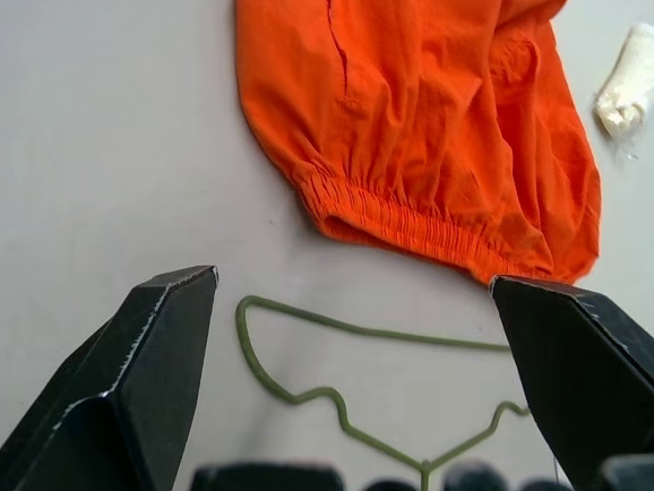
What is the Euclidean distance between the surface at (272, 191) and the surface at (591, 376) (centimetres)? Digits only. 16.1
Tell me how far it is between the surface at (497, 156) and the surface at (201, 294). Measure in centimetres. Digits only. 26.0
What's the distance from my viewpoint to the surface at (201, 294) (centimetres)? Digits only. 9.0
